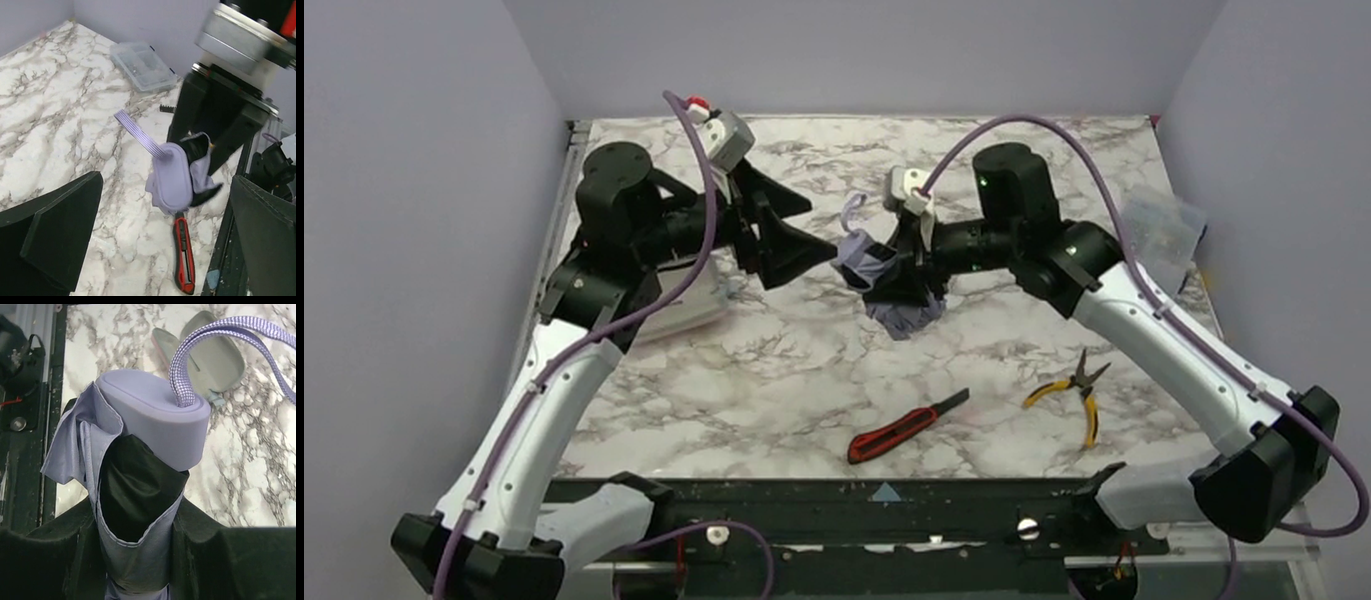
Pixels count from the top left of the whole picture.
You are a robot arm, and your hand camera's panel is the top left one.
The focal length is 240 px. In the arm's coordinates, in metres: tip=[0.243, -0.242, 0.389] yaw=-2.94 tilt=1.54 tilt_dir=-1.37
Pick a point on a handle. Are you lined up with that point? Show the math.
Handle: pixel (176, 176)
Spot straight below the gripper: (111, 284)
Gap right in the image ≈ 0.016 m
Gap up in the image ≈ 0.023 m
Image right, in the arm's axes = (cos(yaw), sin(yaw)) = (cos(-2.94), sin(-2.94)) = (-0.980, -0.200)
Image up, in the arm's axes = (-sin(yaw), cos(yaw)) = (0.200, -0.980)
Move = gap right * image right + gap up * image up = 0.016 * (-0.980, -0.200) + 0.023 * (0.200, -0.980) = (-0.011, -0.026) m
New position = tip + move = (0.243, -0.242) + (-0.011, -0.026) = (0.232, -0.268) m
Length of the move = sqrt((-0.011)^2 + (-0.026)^2) = 0.028 m
Lined up (within 0.02 m)? 0.028 >= 0.02, so no
